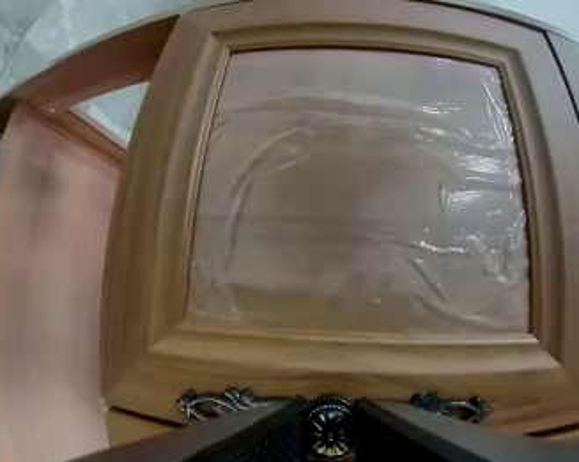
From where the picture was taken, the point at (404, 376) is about 10.5 cm away.
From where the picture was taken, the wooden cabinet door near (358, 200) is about 13.6 cm away.
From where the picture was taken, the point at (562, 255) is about 10.6 cm away.
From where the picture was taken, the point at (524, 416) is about 8.5 cm away.
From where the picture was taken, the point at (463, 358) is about 10.3 cm away.
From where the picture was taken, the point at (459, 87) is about 14.6 cm away.
